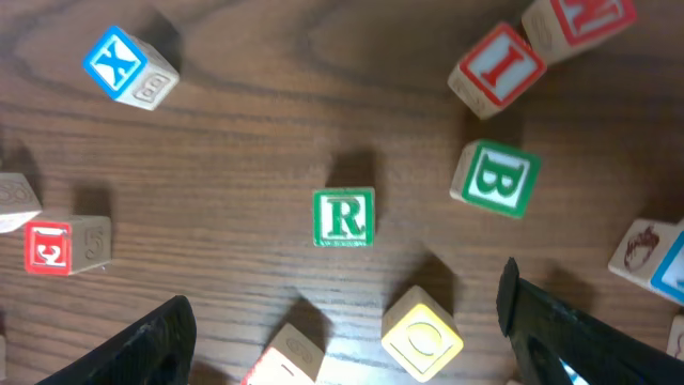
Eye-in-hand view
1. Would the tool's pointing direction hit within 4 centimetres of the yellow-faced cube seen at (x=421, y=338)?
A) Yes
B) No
B
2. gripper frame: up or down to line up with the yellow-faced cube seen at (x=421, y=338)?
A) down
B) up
A
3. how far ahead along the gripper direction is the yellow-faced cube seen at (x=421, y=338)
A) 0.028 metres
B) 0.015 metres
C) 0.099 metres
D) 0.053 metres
D
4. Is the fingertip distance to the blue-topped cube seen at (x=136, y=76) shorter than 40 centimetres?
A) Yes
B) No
A
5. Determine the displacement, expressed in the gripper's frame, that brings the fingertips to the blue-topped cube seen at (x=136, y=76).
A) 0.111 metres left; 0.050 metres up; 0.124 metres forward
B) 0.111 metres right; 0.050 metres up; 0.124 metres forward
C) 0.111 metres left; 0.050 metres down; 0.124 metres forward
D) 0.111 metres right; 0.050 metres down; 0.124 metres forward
A
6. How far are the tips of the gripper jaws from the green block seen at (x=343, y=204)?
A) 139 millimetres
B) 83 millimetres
B
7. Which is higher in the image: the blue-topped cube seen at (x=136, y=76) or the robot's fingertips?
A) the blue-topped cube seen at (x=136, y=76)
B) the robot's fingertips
A
